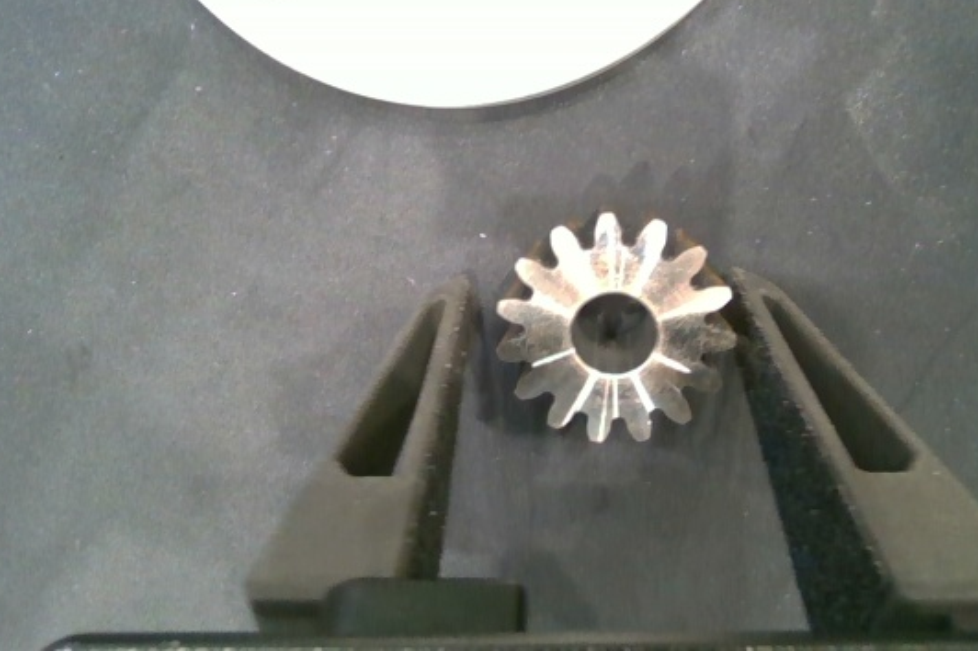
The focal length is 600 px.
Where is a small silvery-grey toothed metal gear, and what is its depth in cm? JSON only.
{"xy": [613, 344], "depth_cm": 12.0}
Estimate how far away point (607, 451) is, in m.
0.14
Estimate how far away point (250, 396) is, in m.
0.14
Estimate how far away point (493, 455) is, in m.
0.14
